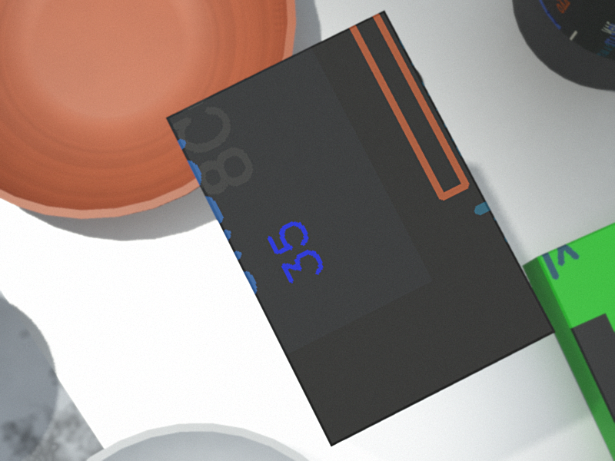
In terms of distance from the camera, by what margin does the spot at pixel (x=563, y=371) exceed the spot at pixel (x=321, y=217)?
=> 15.3 centimeters.
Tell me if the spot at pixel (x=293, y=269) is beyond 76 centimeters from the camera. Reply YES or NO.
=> NO.
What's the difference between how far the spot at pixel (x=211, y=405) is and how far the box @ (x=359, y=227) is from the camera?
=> 15.2 centimeters.
